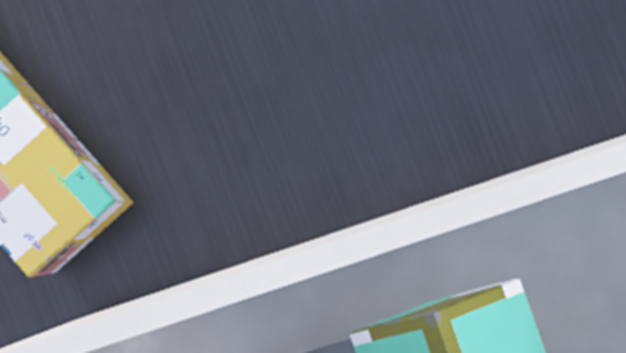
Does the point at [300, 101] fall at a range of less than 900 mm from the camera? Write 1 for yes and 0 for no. 1
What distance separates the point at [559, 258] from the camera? 428 mm
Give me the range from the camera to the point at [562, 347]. 426 mm
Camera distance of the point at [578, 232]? 428 mm
